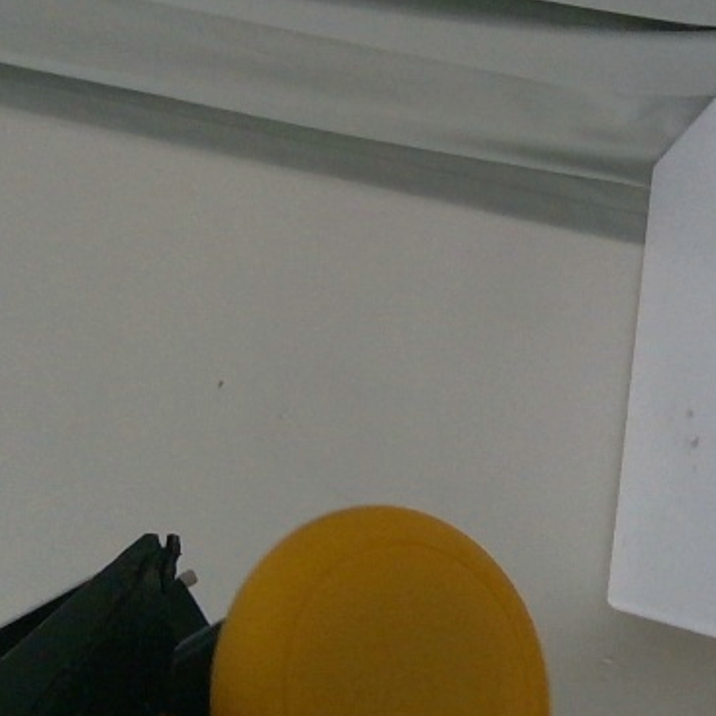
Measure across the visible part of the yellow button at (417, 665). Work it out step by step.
Real size ≈ 3.4 cm
Edges: (214, 665), (542, 665)
Size in pixels = 542 − 214 = 328 px
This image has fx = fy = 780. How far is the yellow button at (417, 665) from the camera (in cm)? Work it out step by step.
Distance = focal length × real size / size in pixels = 780 × 3.4 / 328 = 8.1 cm
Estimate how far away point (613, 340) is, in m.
0.834
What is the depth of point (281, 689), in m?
0.076
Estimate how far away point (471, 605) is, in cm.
8.1
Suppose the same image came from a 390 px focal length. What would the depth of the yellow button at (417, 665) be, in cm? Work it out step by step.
Distance = focal length × real size / size in pixels = 390 × 3.4 / 328 = 4.0 cm
